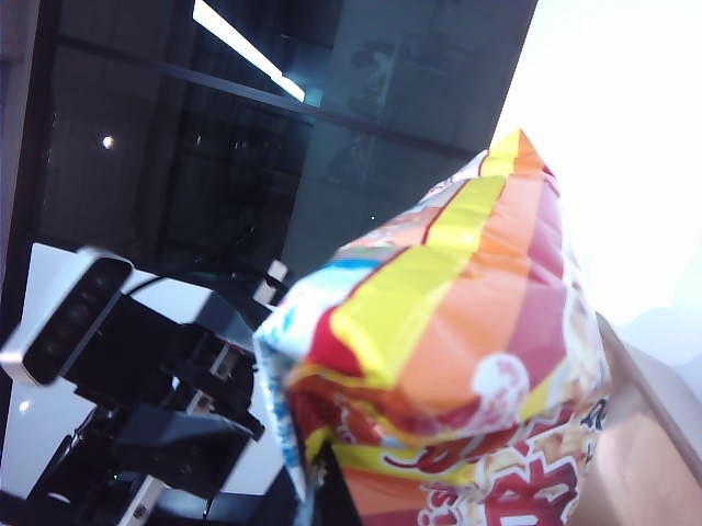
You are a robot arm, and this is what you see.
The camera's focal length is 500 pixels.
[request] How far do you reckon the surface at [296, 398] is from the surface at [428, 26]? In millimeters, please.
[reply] approximately 2926 millimeters
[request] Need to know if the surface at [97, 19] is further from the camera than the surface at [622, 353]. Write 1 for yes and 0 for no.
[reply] 1
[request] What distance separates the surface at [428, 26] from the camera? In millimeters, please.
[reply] approximately 2683 millimeters
